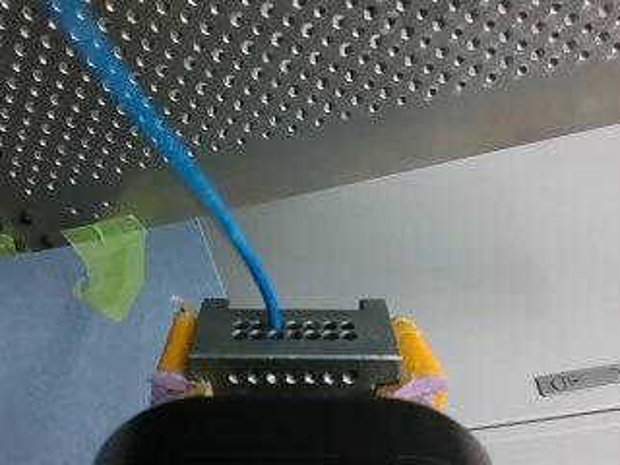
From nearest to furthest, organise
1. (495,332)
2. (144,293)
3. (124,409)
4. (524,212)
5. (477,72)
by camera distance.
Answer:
(477,72) → (144,293) → (124,409) → (495,332) → (524,212)

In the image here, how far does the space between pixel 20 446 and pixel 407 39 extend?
0.67 m

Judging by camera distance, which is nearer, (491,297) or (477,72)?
(477,72)

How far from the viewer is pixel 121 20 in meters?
0.36

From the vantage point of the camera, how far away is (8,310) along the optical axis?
0.66m

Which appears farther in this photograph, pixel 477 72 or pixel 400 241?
pixel 400 241

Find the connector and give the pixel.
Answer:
(295, 336)

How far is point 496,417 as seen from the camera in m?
0.77

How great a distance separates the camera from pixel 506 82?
410 mm

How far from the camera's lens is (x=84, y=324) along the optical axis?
68.3cm

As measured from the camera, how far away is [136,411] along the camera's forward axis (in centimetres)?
73.0

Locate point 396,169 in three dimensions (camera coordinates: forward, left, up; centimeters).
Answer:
(46.4, -6.8, 4.9)

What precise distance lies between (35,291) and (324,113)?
1.418ft

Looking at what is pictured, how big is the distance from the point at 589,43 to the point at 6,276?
60.9cm

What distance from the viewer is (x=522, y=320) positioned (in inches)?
31.41

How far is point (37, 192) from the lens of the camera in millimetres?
466

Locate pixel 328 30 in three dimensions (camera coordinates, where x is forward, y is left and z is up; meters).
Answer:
(0.375, -0.011, 0.128)

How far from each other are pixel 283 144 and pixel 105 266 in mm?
209
